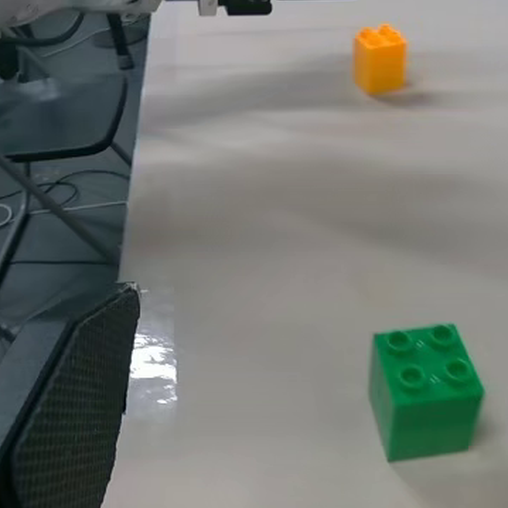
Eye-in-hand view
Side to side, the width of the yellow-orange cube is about 3.8 cm.
